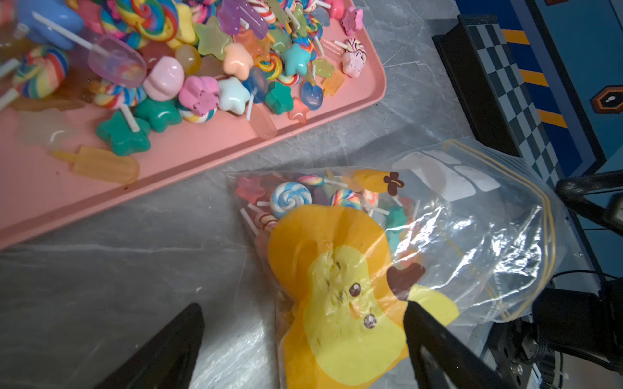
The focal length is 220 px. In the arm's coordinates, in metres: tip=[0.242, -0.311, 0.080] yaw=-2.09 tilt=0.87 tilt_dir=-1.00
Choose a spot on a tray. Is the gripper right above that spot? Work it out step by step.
Tray: at (208, 138)
Going straight down, the gripper lands at: (263, 295)
Gap right in the image ≈ -0.044 m
Gap up in the image ≈ 0.095 m
Image right, in the arm's axes = (cos(yaw), sin(yaw)) = (cos(-2.09), sin(-2.09)) = (-0.496, -0.868)
Image up, in the arm's axes = (-sin(yaw), cos(yaw)) = (0.868, -0.496)
Move = gap right × image right + gap up × image up = -0.044 × (-0.496, -0.868) + 0.095 × (0.868, -0.496) = (0.104, -0.009) m
Target = tip + move = (0.242, -0.311) + (0.104, -0.009) = (0.346, -0.320) m
Distance to move = √(0.104² + (-0.009)²) = 0.104 m
Lined up (within 0.02 m)? 0.104 ≥ 0.02, so no
